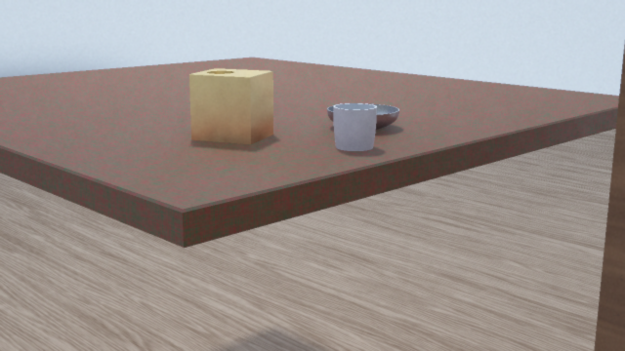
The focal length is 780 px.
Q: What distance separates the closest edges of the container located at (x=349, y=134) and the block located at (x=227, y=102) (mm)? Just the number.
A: 81
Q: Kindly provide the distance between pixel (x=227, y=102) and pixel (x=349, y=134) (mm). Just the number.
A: 132
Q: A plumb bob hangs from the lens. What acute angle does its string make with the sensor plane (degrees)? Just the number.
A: 14
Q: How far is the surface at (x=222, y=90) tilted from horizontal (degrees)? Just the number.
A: 90
